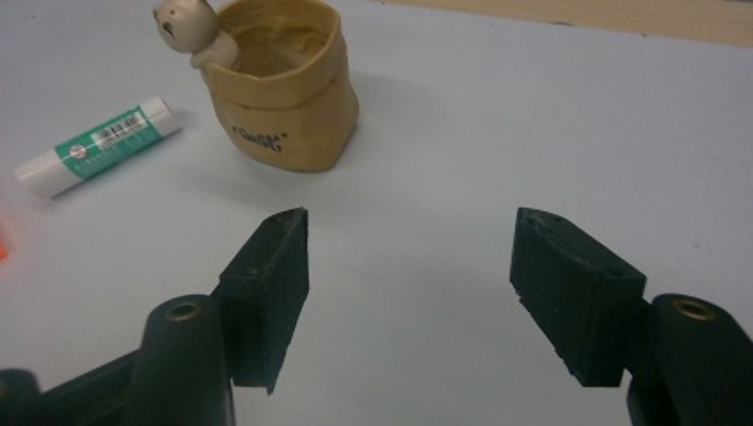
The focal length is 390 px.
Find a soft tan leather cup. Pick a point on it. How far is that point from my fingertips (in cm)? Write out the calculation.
Where the fingertips would meet: pixel (406, 235), depth ≈ 11.2 cm
Soft tan leather cup: pixel (283, 100), depth ≈ 18.9 cm
Forward = object depth - fingertip depth = 18.9 - 11.2 = 7.7 cm
Right of the fingertips ≈ -5.4 cm
Down from the fingertips ≈ -6.2 cm
Straight-line distance = √(forward² + right² + down²) = √(7.7² + (-5.4)² + (-6.2)²) = 11.3 cm
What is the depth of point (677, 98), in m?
0.239
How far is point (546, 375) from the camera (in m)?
0.168
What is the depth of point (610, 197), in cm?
20.9
